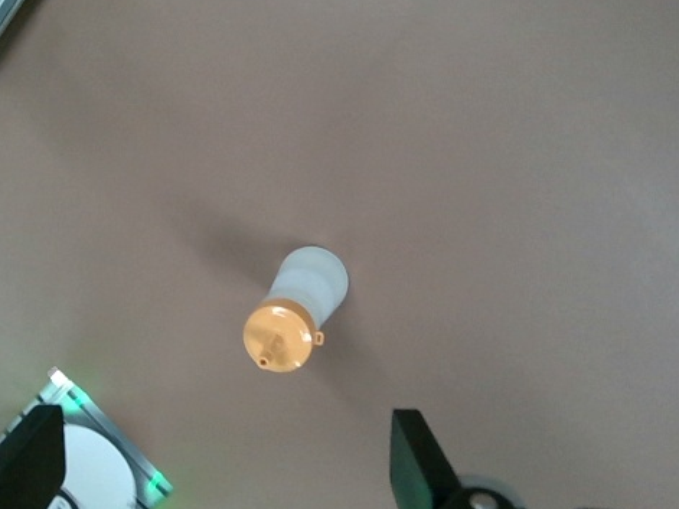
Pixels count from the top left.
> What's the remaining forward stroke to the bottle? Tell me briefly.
Still 0.249 meters.
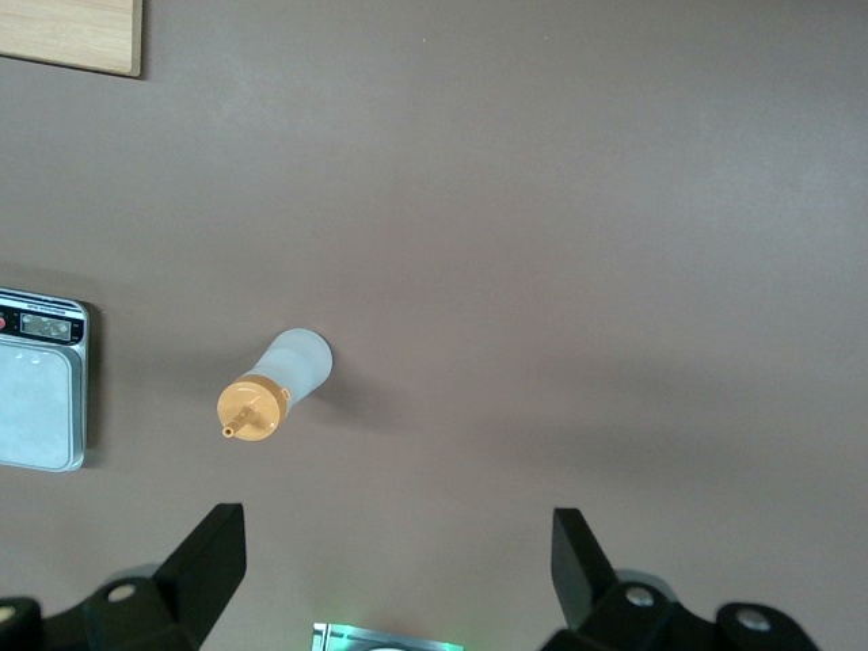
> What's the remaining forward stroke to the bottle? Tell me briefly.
Still 0.335 meters.
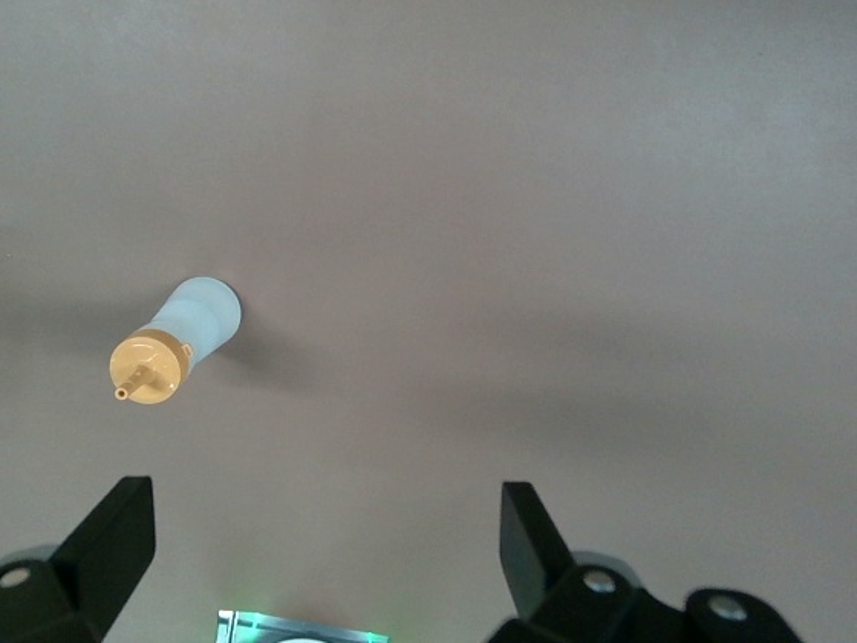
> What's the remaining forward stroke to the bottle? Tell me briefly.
Still 0.339 meters.
